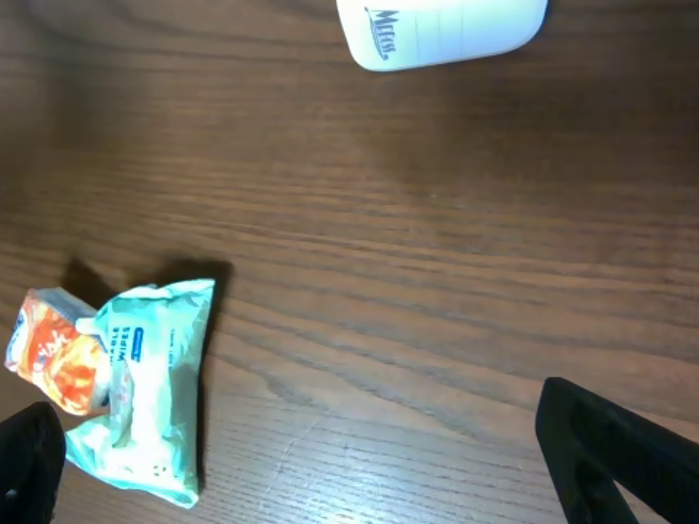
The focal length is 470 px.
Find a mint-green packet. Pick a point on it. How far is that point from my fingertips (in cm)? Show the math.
Where the fingertips would meet: at (284, 433), depth ~ 9.5 cm
Mint-green packet: at (130, 446), depth ~ 24.4 cm
Ahead = object depth - fingertip depth = 24.4 - 9.5 = 14.9 cm
Right of the fingertips ~ -8.0 cm
Down from the fingertips ~ 6.2 cm
Straight-line distance = sqrt(ahead**2 + right**2 + down**2) = sqrt(14.9**2 + (-8.0)**2 + 6.2**2) = 18.0 cm
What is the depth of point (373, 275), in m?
0.249
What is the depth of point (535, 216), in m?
0.225
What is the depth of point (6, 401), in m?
0.325
